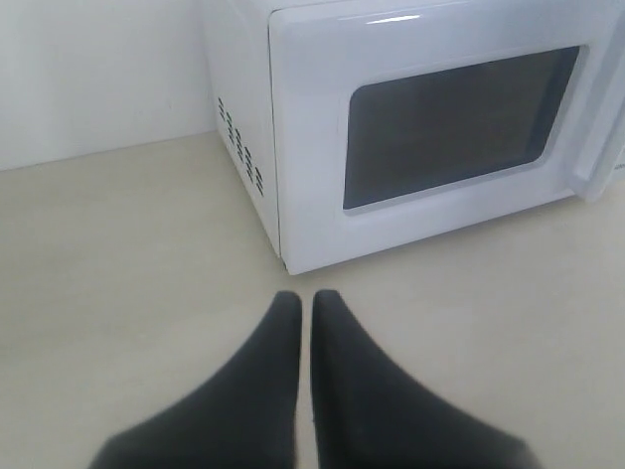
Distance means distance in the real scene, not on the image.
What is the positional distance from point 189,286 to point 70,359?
4.32 inches

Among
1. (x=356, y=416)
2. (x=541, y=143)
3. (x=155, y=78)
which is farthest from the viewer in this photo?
(x=155, y=78)

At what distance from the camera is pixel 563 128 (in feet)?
1.469

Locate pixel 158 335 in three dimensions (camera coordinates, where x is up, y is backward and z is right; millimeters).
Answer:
(-84, -413, -128)

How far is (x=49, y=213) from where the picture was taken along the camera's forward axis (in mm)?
534

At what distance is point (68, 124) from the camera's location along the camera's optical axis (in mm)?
565

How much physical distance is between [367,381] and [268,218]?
38.7cm

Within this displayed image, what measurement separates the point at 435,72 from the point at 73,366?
35.9 cm

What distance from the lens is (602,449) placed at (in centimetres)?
34.1

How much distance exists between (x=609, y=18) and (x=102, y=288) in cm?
47.9

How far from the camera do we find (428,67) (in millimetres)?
349

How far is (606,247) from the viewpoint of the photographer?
0.487 m

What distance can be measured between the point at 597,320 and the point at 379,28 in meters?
0.306

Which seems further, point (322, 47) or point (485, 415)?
point (485, 415)

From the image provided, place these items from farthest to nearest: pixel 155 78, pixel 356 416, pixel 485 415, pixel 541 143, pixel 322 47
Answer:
1. pixel 155 78
2. pixel 541 143
3. pixel 485 415
4. pixel 322 47
5. pixel 356 416

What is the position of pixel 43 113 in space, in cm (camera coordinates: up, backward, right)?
(13.5, -54.7, -30.1)

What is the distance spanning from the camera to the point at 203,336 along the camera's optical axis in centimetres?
41.2

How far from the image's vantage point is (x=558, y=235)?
1.643 feet

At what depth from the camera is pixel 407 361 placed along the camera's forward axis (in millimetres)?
393

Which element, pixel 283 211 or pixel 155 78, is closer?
pixel 283 211

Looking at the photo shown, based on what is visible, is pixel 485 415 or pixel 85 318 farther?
pixel 85 318

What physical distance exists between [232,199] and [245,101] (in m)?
0.147

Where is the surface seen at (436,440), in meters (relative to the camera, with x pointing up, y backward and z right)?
(-0.023, -0.057, 0.014)
